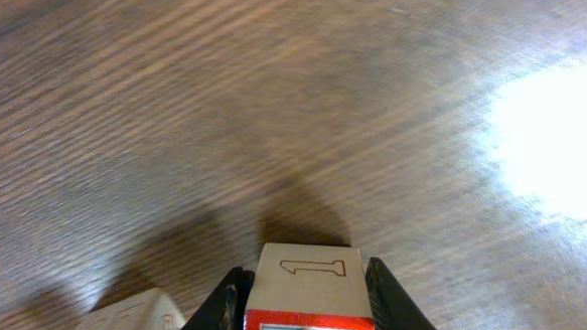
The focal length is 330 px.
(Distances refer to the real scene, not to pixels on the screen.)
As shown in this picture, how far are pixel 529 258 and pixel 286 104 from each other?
0.306 ft

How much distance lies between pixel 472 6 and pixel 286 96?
5.4 centimetres

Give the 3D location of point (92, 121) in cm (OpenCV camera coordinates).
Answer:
(-5.8, -1.3, 9.4)

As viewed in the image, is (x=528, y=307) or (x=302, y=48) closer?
(x=302, y=48)

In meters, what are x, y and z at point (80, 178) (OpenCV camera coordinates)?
(-0.065, 0.004, 0.099)

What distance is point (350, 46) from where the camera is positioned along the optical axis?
3.47 inches

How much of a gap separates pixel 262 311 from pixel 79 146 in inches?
2.81

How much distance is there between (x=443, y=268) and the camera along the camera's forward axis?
10.6cm

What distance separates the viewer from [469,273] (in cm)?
10.6

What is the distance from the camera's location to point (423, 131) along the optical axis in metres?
0.094

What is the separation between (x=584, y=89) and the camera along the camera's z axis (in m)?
0.090

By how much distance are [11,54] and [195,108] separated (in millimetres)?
51

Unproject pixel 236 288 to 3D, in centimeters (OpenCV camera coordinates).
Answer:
(-1.4, 2.9, 7.8)

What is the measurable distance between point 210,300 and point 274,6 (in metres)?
0.074

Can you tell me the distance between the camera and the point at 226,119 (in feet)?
0.308

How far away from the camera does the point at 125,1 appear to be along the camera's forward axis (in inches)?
3.38

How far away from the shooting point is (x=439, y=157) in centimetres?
9.6

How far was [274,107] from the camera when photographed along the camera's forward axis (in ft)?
0.304

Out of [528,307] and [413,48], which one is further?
[528,307]

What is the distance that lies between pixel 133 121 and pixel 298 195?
0.172ft
